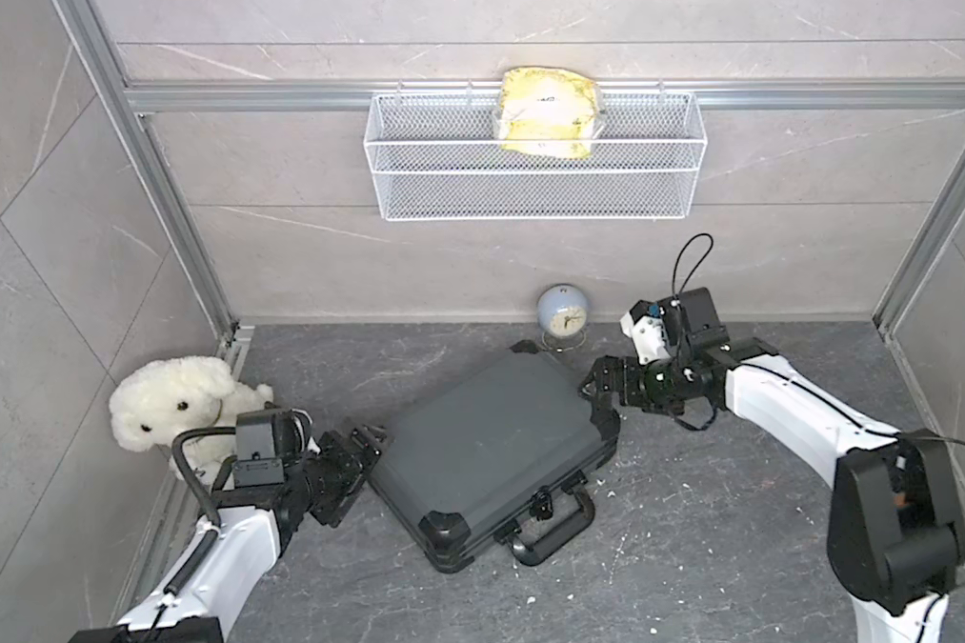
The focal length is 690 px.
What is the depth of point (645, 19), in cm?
87.6
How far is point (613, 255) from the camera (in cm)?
117.4
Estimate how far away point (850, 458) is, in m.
0.563
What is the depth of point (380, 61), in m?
0.917
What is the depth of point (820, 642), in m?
0.879
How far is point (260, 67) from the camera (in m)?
0.921
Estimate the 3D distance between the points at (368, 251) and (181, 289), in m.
0.313
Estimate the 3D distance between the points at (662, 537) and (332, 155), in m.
0.724
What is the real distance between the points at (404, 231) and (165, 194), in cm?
35.5
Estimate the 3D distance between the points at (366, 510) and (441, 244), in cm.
45.4
